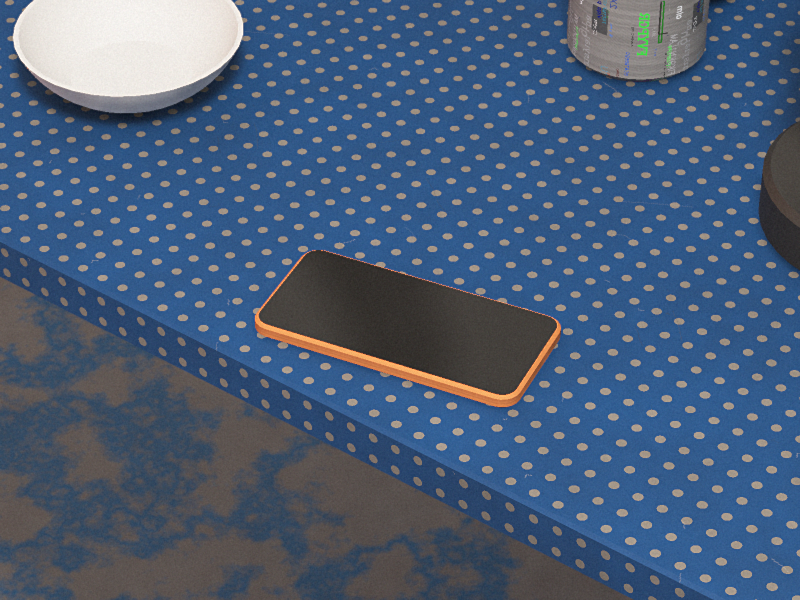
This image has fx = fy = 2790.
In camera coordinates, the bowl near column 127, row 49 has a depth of one hundred sixty-seven centimetres.
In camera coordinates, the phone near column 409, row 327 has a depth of one hundred forty-six centimetres.
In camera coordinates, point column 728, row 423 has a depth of one hundred forty-one centimetres.
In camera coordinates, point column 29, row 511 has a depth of two hundred forty-five centimetres.
